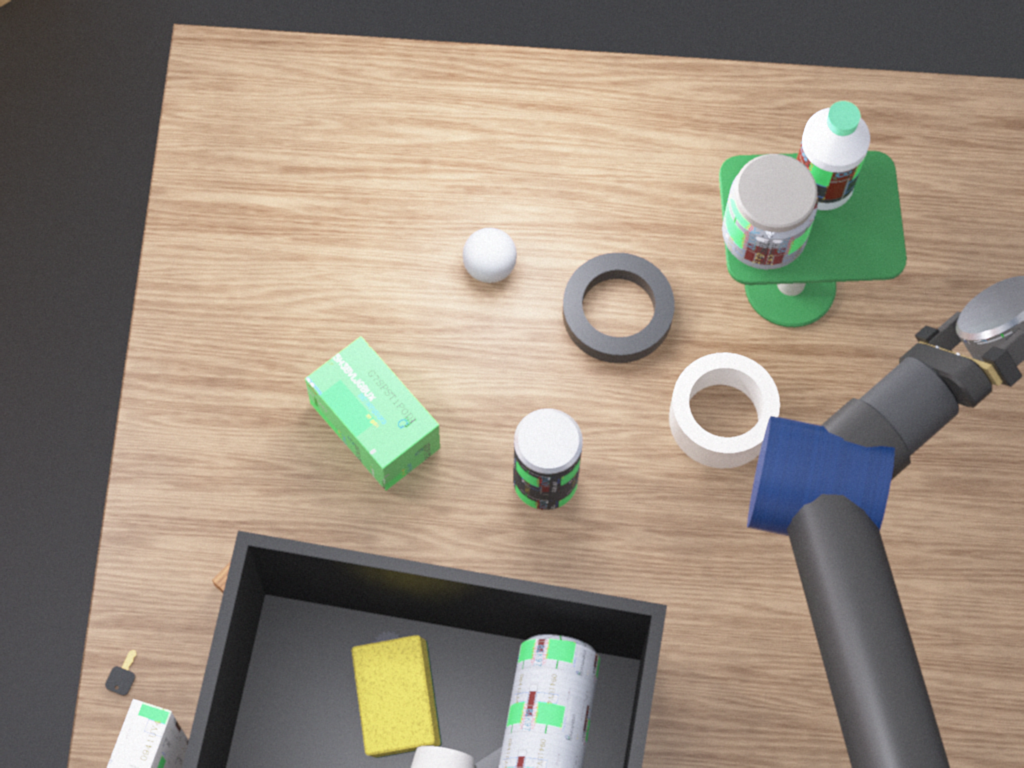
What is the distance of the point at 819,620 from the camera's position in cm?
176.1

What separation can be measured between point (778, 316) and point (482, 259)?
31.4cm

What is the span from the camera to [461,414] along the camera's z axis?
2.220m

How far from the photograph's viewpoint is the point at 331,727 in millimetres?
2098

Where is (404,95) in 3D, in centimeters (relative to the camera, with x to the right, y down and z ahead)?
(-11.7, -31.3, 235.4)

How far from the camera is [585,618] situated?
2019 mm

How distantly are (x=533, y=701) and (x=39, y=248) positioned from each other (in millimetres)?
1456

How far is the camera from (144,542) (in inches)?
85.33

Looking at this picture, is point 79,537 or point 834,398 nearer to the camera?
point 834,398

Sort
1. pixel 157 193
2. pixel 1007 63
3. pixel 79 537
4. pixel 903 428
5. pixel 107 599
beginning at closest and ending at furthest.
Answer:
pixel 903 428, pixel 107 599, pixel 157 193, pixel 79 537, pixel 1007 63

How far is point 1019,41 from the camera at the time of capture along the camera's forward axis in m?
3.290

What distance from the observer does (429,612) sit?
2.098 metres

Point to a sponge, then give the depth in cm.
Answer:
[396,696], 206.1 cm

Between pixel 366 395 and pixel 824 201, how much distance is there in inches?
19.22

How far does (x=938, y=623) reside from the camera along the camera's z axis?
214.5cm

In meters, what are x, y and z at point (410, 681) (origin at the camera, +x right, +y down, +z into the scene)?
(-0.097, 0.283, 2.062)

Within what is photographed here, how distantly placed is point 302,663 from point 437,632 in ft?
0.444

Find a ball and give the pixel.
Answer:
(489, 255)

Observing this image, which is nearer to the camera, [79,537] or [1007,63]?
[79,537]
